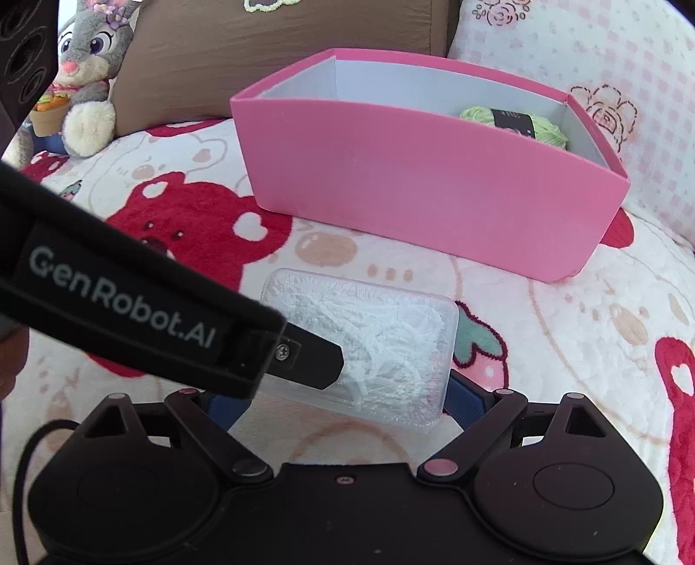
estimated depth of pixel [423, 43] = 28 centimetres
Euclidean distance pixel [402, 268] to pixel [538, 504] = 21 centimetres
pixel [538, 504] depth (from camera) = 4 centimetres
nearer to lens (pixel [473, 255] / pixel [523, 419]) = pixel [523, 419]
pixel [402, 268] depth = 24 centimetres
line length pixel [365, 244] to pixel [473, 255] = 8 centimetres
